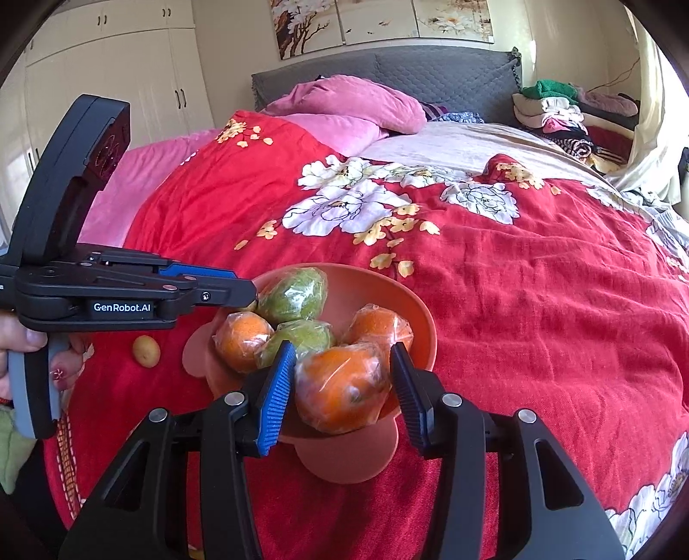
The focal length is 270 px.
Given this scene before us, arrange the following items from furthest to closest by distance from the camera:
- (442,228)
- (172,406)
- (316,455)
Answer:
(442,228)
(172,406)
(316,455)

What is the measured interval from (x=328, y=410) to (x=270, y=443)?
0.03m

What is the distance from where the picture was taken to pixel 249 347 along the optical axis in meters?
0.15

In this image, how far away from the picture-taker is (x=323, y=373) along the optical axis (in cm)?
10.3

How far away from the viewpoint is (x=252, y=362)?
148 mm

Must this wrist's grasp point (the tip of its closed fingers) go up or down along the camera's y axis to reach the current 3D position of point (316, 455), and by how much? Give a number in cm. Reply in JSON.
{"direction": "down", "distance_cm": 4.1}

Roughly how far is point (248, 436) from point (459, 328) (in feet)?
0.46

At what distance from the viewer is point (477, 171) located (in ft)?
1.48

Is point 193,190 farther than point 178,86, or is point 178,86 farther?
point 178,86

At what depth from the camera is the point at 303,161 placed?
0.43 metres

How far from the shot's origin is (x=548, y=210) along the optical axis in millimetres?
256

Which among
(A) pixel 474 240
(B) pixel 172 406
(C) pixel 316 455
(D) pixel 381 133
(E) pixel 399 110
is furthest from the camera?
(D) pixel 381 133

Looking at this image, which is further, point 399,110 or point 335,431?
point 399,110

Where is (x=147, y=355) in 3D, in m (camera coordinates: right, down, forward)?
(-0.158, 0.059, 0.168)

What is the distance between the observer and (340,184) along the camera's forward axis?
15.76 inches

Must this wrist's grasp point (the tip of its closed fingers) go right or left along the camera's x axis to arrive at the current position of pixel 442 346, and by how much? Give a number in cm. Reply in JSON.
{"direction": "right", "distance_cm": 5.9}

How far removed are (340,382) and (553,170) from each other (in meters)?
0.72

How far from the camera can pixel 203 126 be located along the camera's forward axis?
2136mm

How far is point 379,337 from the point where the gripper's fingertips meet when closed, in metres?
0.02

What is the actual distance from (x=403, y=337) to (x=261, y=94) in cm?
243.0

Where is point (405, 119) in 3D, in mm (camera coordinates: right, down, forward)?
(235, -604, 817)

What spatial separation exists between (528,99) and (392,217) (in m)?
1.76

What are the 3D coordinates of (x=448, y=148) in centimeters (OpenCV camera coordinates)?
(30.6, -38.2, 63.6)

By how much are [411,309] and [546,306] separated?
0.10 m

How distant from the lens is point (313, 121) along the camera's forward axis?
0.52m

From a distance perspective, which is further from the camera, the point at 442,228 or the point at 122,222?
the point at 122,222

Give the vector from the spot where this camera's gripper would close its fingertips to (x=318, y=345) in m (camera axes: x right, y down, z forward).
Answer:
(-0.014, -0.003, 0.011)
